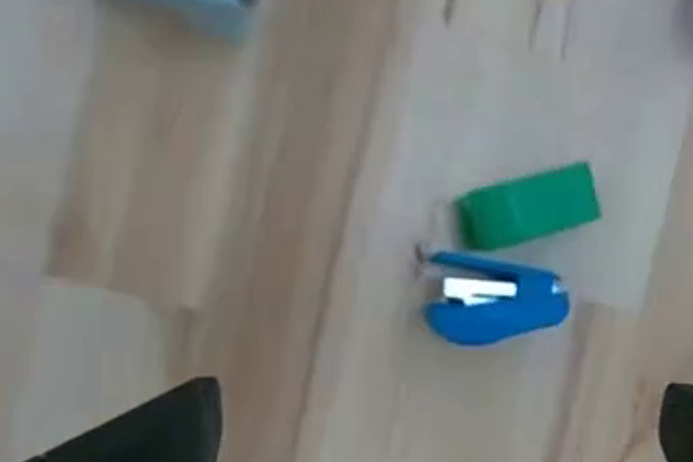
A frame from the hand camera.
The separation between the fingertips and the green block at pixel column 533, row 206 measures 84mm.
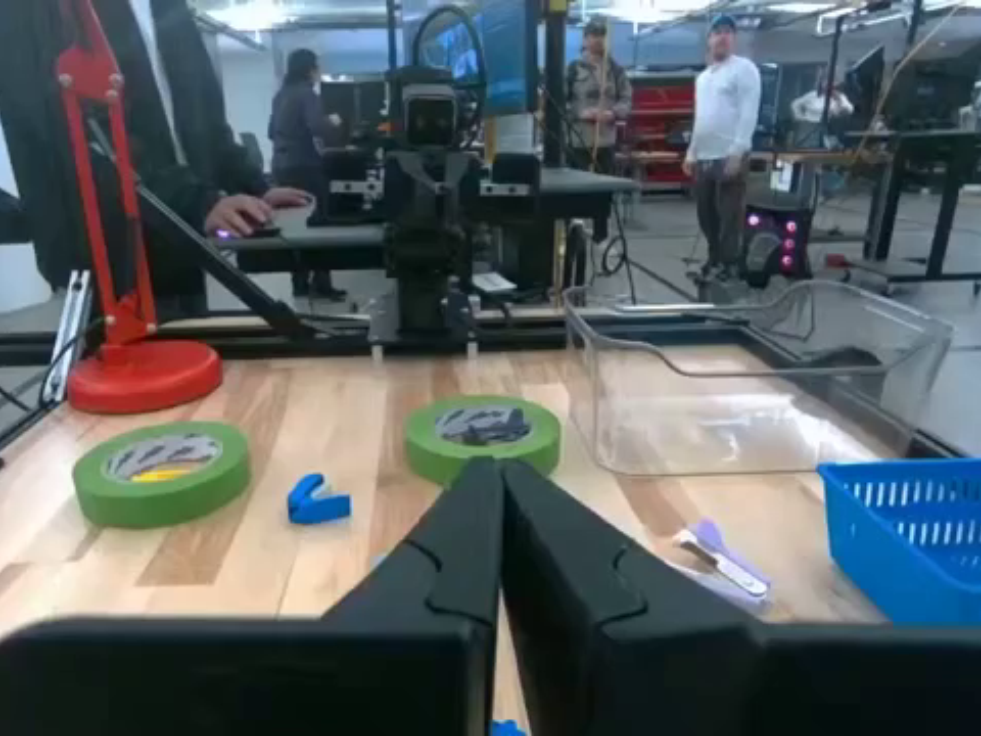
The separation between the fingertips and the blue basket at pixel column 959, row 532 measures 417mm.
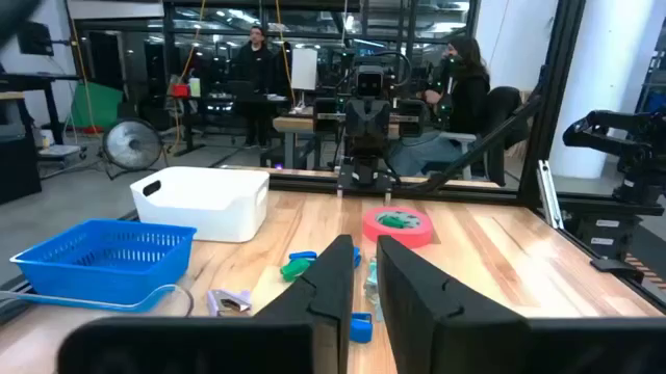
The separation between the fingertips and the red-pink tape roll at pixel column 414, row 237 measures 441mm.
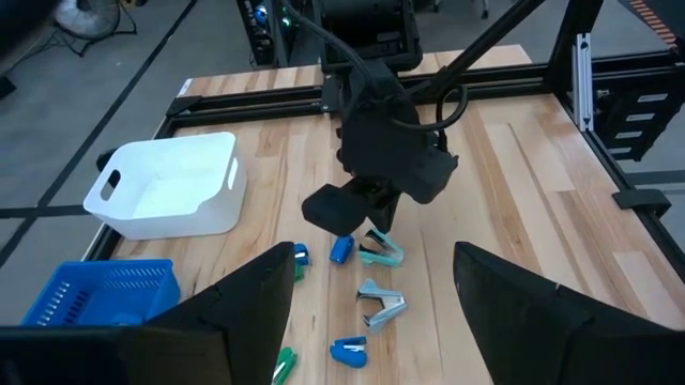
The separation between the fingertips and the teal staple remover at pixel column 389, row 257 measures 337mm.
